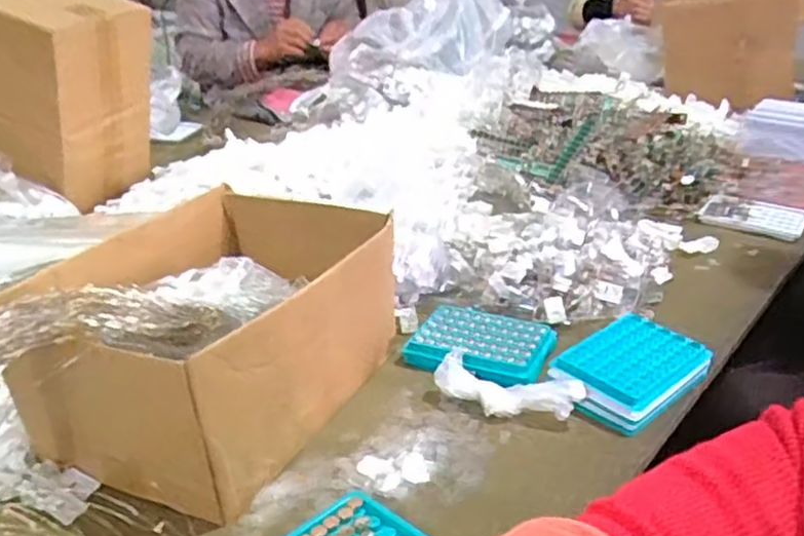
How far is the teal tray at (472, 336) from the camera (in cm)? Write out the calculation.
Edge pixels: (414, 332), (548, 358)
Real span ≈ 13.5 cm
Span in the image = √((548 − 414)² + (358 − 332)²) = 136 px
Focal length ≈ 720 px
Depth = focal length × real span / span in the image = 720 × 13.5 / 136 = 71.5 cm
